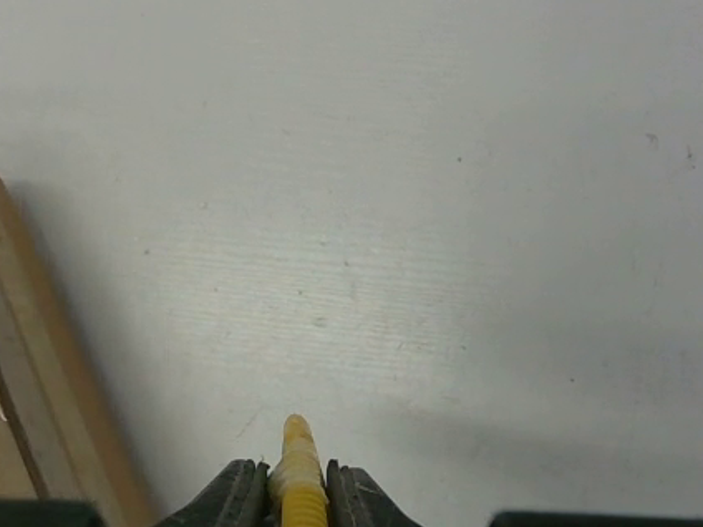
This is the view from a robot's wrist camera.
* **depth order pixel x=83, y=146 vs pixel x=685, y=438 - farther:** Pixel x=83, y=146.
* **sensor-to-pixel x=363, y=406 distance:** 297 millimetres.
* **pixel x=463, y=48 / pixel x=276, y=401 distance:** 186 millimetres.
